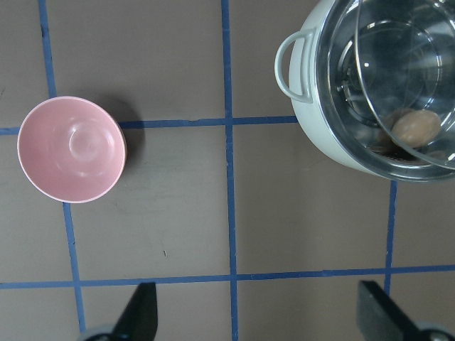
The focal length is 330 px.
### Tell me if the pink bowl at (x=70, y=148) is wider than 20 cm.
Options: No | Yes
No

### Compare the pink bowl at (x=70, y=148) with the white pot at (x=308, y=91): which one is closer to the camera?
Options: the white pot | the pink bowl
the white pot

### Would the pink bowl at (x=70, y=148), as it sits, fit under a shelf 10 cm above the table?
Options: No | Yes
Yes

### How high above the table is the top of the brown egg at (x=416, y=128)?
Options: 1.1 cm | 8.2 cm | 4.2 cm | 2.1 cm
8.2 cm

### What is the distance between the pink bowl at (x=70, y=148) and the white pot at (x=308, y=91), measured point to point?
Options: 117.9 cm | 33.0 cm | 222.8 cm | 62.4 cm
33.0 cm

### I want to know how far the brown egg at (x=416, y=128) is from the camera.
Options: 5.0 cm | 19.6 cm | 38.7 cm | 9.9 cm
38.7 cm

